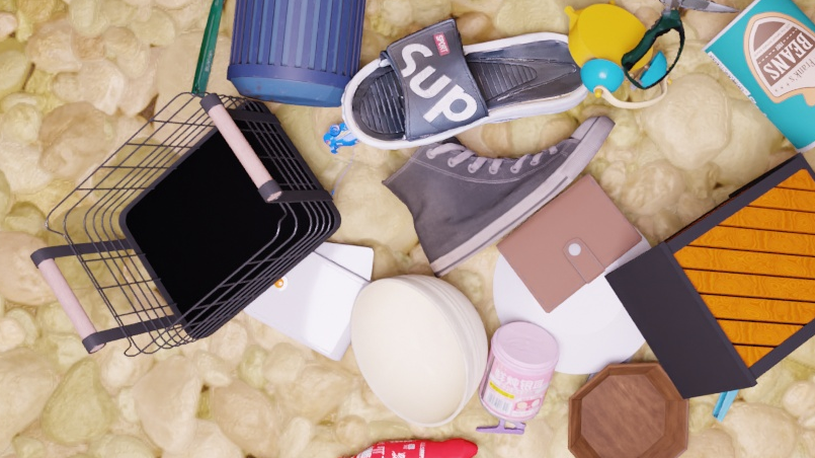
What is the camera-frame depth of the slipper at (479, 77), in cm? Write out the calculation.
Opposite edges: (340, 107), (570, 51)
Physical size across the line of sight ≈ 23.1 cm
Size in pixels = sqrt((570 - 340)^2 + (107 - 51)^2) = 237 px
Focal length ≈ 930 px
Distance from the camera = focal length * physical size / size in pixels = 930 * 23.1 / 237 = 90.6 cm
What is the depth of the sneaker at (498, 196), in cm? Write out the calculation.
Opposite edges: (418, 241), (613, 121)
Physical size across the line of sight ≈ 23.0 cm
Size in pixels = sqrt((613 - 418)^2 + (241 - 121)^2) = 229 px
Distance from the camera = focal length * physical size / size in pixels = 930 * 23.0 / 229 = 93.4 cm
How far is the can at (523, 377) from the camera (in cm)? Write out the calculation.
Opposite edges: (528, 321), (503, 433)
Physical size across the line of sight ≈ 11.3 cm
Size in pixels = sqrt((528 - 503)^2 + (433 - 321)^2) = 115 px
Distance from the camera = focal length * physical size / size in pixels = 930 * 11.3 / 115 = 91.4 cm
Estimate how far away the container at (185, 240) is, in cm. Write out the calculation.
Opposite edges: (70, 320), (289, 139)
Physical size across the line of sight ≈ 26.7 cm
Size in pixels = sqrt((289 - 70)^2 + (320 - 139)^2) = 284 px
Distance from the camera = focal length * physical size / size in pixels = 930 * 26.7 / 284 = 87.4 cm
